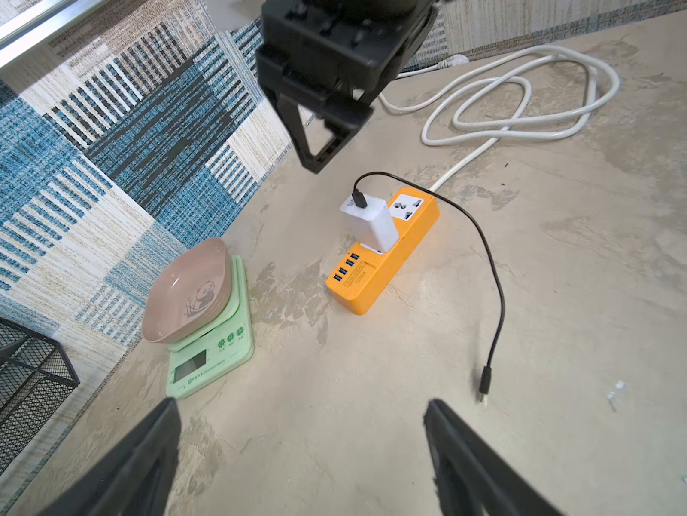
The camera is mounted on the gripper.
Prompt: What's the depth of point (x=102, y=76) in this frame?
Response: 0.399 m

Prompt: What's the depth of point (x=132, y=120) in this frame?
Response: 0.437 m

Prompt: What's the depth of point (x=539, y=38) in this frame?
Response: 0.537 m

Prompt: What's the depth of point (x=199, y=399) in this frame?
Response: 0.346 m

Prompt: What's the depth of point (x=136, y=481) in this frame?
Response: 0.067 m

